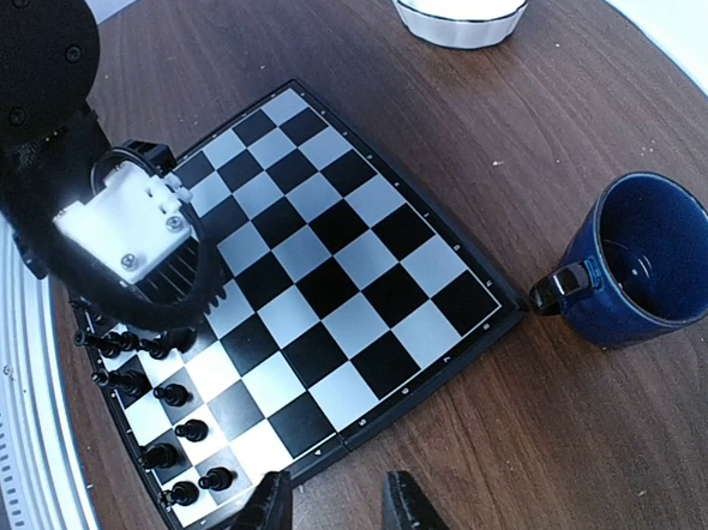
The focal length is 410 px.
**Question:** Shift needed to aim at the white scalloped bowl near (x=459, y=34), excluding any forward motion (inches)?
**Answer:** Just 4.5 inches to the right and 6.3 inches up.

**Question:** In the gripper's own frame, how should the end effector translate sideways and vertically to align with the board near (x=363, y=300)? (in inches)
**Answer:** To center the board near (x=363, y=300) on the tool axis, the gripper moves 0.7 inches to the right and 1.3 inches down.

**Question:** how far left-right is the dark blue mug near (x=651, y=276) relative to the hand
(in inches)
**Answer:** I'd say 8.7 inches to the right.

